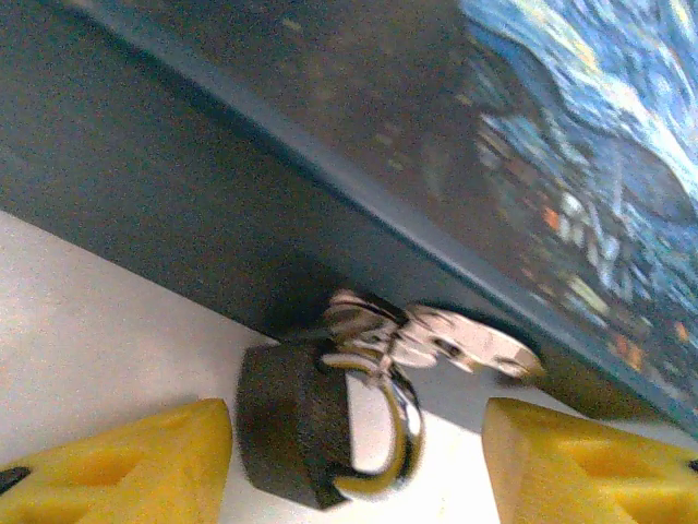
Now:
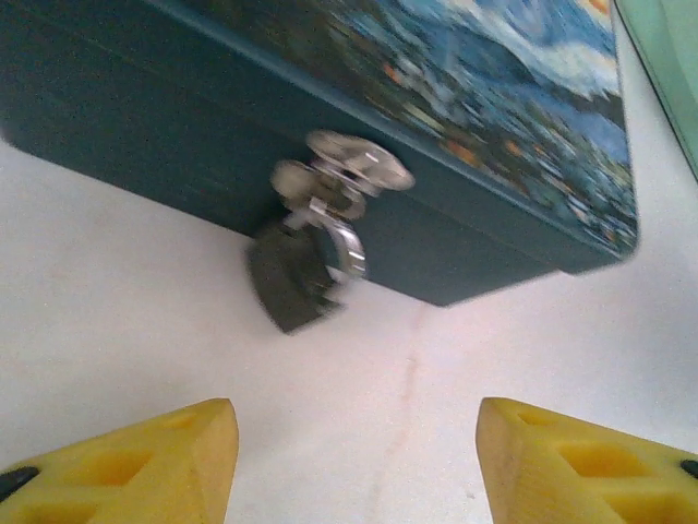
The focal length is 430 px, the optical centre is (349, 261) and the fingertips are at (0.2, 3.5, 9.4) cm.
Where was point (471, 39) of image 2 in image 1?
[636, 155]
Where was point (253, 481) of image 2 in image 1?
out of view
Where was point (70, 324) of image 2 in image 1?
out of view
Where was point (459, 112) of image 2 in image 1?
[625, 278]
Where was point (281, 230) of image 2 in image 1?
[310, 359]
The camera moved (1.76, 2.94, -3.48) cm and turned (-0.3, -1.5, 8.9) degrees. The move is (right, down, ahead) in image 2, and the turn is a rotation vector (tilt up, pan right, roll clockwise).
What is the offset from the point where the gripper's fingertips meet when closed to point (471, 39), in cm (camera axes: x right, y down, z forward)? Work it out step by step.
In image 1: (636, 155)
Lens distortion: small
Corrected for the turn = (636, 155) rotated by (0.3, 1.5, -8.9) degrees = (632, 106)
Shift in x = 632 - 471 = 161 px
Pixels from centre = 632 - 349 = 283 px
Depth = (focal length * move right - pixels from centre * move ahead) / shift = (430 * 1.76 - 283 * (-3.48)) / 161 = (756.8 - (-984.84)) / 161 = 1741.64 / 161 = 10.8 cm
Right of the camera = (x - centre x) * depth / focal length = (471 - 349) * 10.8 / 430 = 3.1 cm
Down from the camera = (y - centre y) * depth / focal length = (39 - 261) * 10.8 / 430 = -5.6 cm
Offset = (right, down, depth) - fingertips = (3.1, -5.6, 10.8) - (0.2, 3.5, 9.4) = (2.9, -9.1, 1.4) cm
Between the fingers? no
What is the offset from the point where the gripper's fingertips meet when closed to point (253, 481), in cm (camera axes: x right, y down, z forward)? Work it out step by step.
In image 1: out of view, so can't triangulate
Depth by eye ≈ 12.4 cm
Right of the camera = (x - centre x) * depth / focal length = (253 - 349) * 12.4 / 430 = -2.8 cm
Down from the camera = (y - centre y) * depth / focal length = (481 - 261) * 12.4 / 430 = 6.3 cm
Offset = (right, down, depth) - fingertips = (-2.8, 6.3, 12.4) - (0.2, 3.5, 9.4) = (-3.0, 2.8, 3.0) cm
Between the fingers? no
